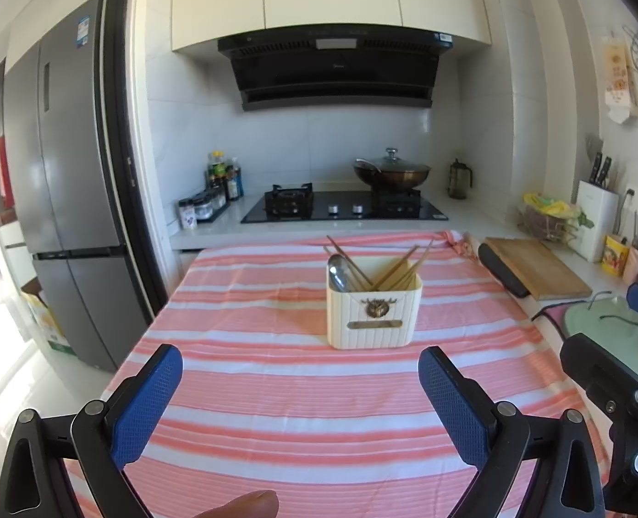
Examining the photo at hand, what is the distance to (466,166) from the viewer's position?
119.1cm

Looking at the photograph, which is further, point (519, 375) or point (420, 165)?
point (420, 165)

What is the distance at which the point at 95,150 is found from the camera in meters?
0.706

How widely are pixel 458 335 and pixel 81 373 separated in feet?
6.431

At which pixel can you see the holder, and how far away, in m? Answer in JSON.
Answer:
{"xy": [373, 314], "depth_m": 0.458}

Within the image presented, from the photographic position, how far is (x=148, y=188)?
77.4cm

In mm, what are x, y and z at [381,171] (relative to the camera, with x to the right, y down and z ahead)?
(227, -312, 968)

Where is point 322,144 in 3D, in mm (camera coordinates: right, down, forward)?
(25, -563, 1316)

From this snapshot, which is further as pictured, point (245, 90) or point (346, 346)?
point (245, 90)

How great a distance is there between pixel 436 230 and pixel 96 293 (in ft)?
4.589

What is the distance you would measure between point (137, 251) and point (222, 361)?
2.118ft

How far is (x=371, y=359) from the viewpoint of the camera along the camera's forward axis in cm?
47.0

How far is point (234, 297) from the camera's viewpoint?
655mm

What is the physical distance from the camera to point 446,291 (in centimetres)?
64.2

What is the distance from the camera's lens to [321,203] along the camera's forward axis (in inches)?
46.11

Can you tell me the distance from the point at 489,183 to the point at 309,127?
0.872 m

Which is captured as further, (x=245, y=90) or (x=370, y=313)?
(x=245, y=90)

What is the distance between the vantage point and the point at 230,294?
0.670m
